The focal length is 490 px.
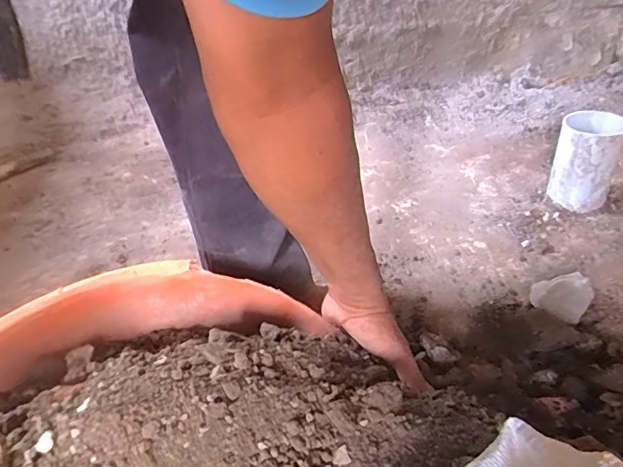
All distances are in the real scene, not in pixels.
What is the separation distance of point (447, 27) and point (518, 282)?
2.156 feet

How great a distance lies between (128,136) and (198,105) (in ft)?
2.52

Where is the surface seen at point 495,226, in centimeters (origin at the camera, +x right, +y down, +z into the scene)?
(28.9, -1.2, 75.5)

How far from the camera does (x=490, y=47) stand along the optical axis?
1.08 metres

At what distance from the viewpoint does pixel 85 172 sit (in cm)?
110.7

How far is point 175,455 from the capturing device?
36.6 cm

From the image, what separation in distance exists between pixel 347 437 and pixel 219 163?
294 mm

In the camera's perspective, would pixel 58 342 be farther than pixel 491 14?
No

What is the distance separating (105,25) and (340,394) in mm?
1012

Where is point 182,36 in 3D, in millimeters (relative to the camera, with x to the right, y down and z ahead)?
(-115, -177, 449)

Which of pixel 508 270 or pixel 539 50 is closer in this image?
pixel 508 270

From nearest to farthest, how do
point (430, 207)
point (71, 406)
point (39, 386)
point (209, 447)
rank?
point (209, 447) → point (71, 406) → point (39, 386) → point (430, 207)

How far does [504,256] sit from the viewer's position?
706 millimetres

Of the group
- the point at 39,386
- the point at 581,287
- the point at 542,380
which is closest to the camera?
the point at 39,386

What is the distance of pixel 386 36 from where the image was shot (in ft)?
3.50

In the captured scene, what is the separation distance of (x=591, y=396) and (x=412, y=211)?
0.42 m

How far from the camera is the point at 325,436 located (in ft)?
1.26

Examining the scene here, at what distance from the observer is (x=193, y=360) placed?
1.430 feet

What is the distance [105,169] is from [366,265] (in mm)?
821

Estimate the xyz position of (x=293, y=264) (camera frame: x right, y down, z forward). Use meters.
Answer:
(-0.023, 0.040, 0.650)

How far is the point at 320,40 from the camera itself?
1.023 feet

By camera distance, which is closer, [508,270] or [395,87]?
[508,270]

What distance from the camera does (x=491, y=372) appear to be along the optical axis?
0.52 metres
